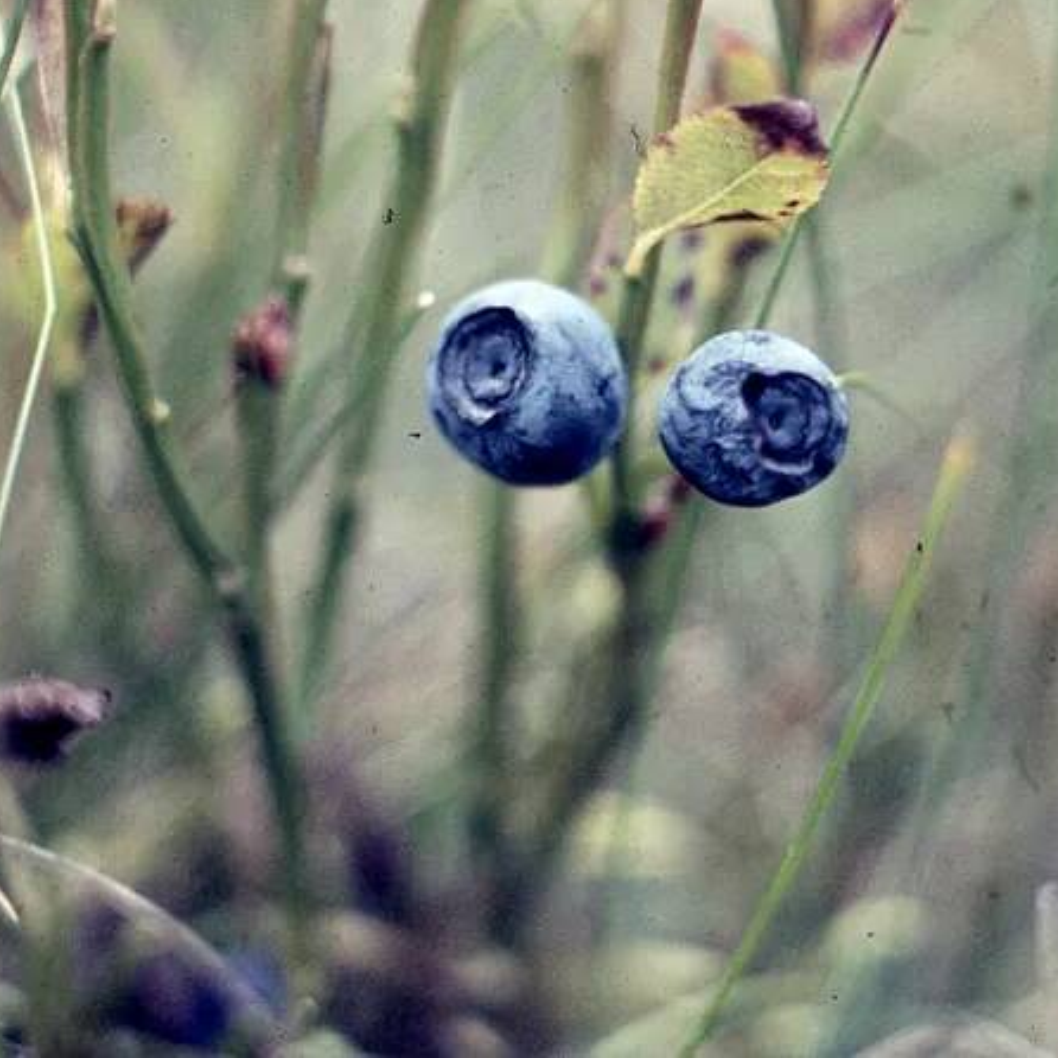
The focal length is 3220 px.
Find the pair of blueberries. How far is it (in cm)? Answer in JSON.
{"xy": [577, 399], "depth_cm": 12.5}
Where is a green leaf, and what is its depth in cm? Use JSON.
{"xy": [729, 171], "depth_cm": 12.1}
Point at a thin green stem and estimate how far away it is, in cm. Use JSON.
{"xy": [115, 300], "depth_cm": 12.6}
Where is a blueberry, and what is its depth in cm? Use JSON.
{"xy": [527, 383], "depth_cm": 12.5}
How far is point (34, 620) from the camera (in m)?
0.171
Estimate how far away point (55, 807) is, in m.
0.163
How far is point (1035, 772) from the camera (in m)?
0.185
